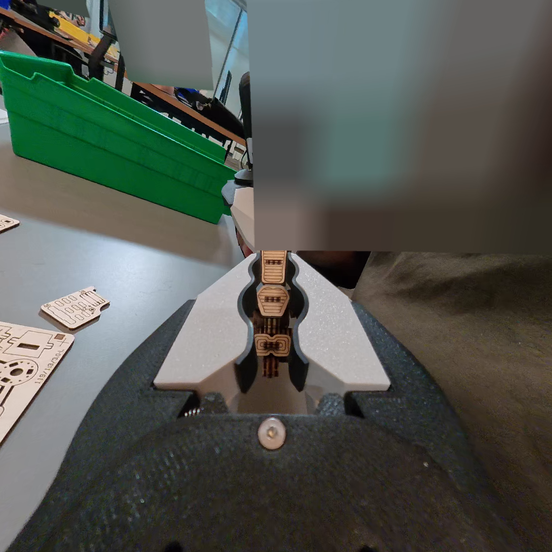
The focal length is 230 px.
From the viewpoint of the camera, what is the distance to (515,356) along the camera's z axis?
13.6 cm

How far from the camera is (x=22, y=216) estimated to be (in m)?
0.217

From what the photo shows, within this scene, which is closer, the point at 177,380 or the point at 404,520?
the point at 404,520

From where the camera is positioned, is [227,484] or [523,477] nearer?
[227,484]

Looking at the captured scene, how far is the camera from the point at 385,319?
0.715ft

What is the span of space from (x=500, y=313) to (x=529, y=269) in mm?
32

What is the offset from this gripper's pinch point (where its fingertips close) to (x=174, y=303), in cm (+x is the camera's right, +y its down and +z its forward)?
(-9.9, 4.1, 7.3)

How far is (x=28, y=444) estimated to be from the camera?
11.0 cm

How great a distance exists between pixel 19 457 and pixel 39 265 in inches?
5.59

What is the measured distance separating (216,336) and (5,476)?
0.390 ft

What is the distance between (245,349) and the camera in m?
0.073

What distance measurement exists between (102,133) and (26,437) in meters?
0.332

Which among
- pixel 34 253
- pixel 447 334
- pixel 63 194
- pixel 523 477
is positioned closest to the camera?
pixel 523 477

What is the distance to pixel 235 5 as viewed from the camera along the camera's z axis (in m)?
4.837

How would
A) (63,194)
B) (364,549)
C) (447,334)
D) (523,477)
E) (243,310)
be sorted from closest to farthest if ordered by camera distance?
1. (364,549)
2. (243,310)
3. (523,477)
4. (447,334)
5. (63,194)

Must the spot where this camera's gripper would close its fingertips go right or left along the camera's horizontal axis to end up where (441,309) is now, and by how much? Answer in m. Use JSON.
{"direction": "right", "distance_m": 0.130}

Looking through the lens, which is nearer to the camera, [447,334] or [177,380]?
[177,380]

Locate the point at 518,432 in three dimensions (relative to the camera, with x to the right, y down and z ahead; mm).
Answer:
(125, 81, 120)

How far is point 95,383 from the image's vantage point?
142 mm

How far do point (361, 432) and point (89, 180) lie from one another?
0.430 meters

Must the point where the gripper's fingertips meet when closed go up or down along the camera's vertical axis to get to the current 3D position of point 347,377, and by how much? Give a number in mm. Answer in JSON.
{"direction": "down", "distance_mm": 43}

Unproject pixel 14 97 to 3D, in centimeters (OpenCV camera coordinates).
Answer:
(-28.7, -19.6, 25.4)

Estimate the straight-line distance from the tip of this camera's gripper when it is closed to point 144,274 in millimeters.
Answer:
158

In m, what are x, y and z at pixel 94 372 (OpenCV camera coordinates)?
(-0.115, 0.061, 0.146)

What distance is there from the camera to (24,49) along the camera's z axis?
188.0 cm

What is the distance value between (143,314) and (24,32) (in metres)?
3.584

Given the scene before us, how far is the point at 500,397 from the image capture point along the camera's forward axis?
0.131 metres
